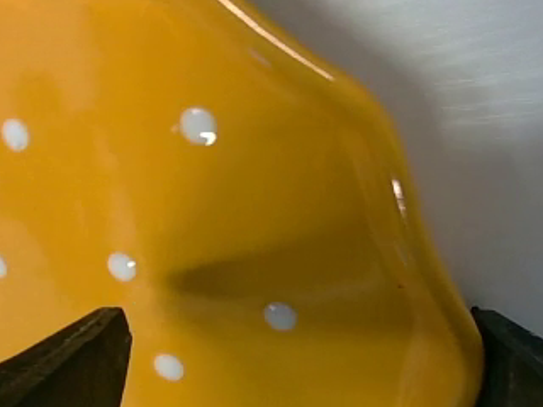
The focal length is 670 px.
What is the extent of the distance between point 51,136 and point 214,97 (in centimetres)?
4.5

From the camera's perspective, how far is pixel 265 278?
0.150 metres

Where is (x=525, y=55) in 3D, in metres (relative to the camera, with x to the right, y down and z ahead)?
(0.046, -0.027, 0.121)

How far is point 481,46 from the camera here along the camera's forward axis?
12.3 centimetres

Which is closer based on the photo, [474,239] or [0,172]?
[474,239]

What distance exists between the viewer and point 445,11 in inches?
4.86

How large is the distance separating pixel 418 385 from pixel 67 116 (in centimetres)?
9.9

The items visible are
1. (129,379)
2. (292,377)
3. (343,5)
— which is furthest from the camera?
(129,379)

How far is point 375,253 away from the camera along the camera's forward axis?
13.8 cm

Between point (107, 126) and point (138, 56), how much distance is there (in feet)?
0.061

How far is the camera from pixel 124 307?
0.168 meters

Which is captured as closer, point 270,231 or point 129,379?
point 270,231

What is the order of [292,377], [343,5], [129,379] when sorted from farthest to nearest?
1. [129,379]
2. [292,377]
3. [343,5]

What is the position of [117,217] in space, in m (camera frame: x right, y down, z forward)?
(-0.036, 0.004, 0.160)

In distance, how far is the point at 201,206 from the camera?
150 millimetres

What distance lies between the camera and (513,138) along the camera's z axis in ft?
0.417

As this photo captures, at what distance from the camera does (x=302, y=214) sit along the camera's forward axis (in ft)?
0.462

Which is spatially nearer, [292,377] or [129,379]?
[292,377]

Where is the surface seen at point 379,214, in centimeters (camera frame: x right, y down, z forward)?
(2.2, 0.2, 13.3)

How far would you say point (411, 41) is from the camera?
0.128 metres

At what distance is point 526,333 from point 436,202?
3.2 cm

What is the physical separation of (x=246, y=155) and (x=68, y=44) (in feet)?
0.153

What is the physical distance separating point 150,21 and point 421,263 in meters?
0.074
